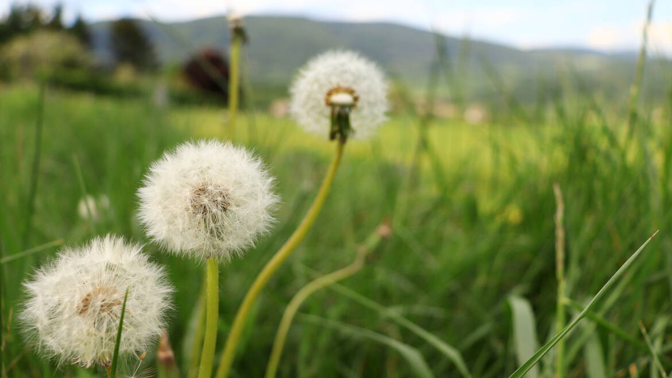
**Question:** the curved stem at [296, 305] further from lens than the dandelion seed at [95, 302]
Return a boolean.
**Answer:** True

**Question:** the grass blade at [560, 278] further from lens than the green stem at [234, 83]
Return a boolean.
**Answer:** False

**Question:** The spot at [196, 172] is how far from the camera? No need to be exact. Reply in plain English.
**Answer:** Roughly 20 cm from the viewpoint.

**Question:** Could you estimate how far the spot at [221, 167] is from the camera? No need to be exact. Reply in plain English.
**Answer:** 20 cm, roughly.

**Question:** The spot at [168, 195] — depth? No need to be exact. Reply in plain English.
**Answer:** Estimated at 20 cm.

**Question:** What's the z-distance of the spot at [197, 235] from the camera? No need to be exact. Reply in plain English.
**Answer:** 19 cm, roughly.

